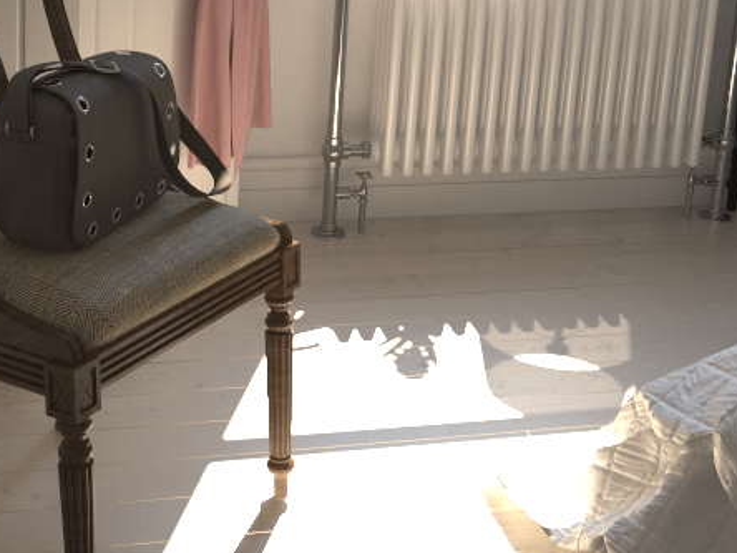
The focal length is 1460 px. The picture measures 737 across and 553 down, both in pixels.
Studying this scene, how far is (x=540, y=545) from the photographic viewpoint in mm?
2314

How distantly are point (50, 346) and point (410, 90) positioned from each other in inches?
60.9

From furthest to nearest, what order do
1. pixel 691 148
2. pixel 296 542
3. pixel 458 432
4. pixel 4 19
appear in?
pixel 691 148 > pixel 458 432 > pixel 4 19 > pixel 296 542

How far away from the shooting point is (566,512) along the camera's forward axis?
2.28m

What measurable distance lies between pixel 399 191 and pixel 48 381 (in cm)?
173

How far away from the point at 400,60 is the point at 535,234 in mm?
564

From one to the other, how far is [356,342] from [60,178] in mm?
1069

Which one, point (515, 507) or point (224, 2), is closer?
point (515, 507)

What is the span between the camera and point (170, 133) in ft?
7.02

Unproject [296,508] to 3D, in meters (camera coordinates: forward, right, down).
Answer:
(2.36, -0.11, 0.35)

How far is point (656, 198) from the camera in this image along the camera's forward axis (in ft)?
12.1

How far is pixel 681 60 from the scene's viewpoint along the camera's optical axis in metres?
3.42

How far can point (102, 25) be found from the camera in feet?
8.33

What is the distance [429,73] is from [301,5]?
33 centimetres

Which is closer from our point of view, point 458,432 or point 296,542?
point 296,542

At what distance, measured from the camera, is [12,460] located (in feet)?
7.96

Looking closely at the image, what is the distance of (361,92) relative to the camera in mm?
3371

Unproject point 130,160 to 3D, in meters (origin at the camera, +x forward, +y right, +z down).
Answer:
(2.04, -0.33, -0.16)

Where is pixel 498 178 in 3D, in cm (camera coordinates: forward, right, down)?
(355, 31, -24)

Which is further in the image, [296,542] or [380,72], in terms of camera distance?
[380,72]

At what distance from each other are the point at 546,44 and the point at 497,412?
3.31 feet

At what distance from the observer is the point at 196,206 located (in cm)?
217

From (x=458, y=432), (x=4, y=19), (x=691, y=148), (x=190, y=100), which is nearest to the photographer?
(x=4, y=19)
